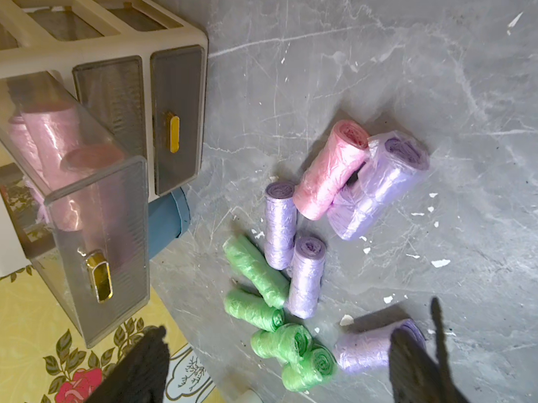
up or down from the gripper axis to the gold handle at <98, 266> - down
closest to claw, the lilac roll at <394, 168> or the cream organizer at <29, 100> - the lilac roll
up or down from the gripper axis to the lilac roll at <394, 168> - down
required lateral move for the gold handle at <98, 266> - left
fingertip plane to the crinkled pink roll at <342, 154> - 187 millimeters
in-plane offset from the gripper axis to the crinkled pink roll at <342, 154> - right by 59 millimeters / down by 32 millimeters
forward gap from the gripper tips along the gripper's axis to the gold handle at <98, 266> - 122 millimeters
